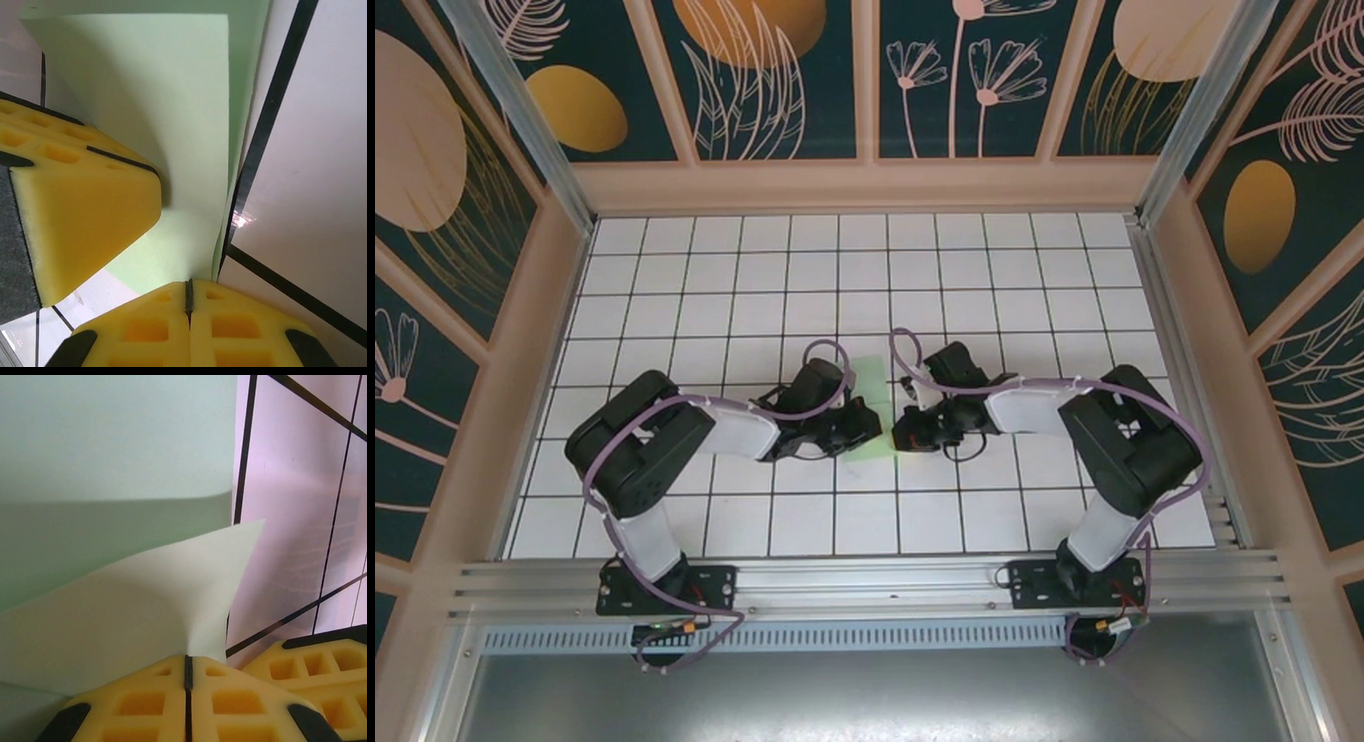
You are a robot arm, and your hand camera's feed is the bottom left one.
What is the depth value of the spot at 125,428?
6.5 centimetres.

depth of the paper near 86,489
6.2 centimetres.

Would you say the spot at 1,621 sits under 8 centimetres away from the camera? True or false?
True.

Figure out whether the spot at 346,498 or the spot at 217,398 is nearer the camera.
The spot at 217,398.

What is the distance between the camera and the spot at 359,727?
8.8 centimetres.

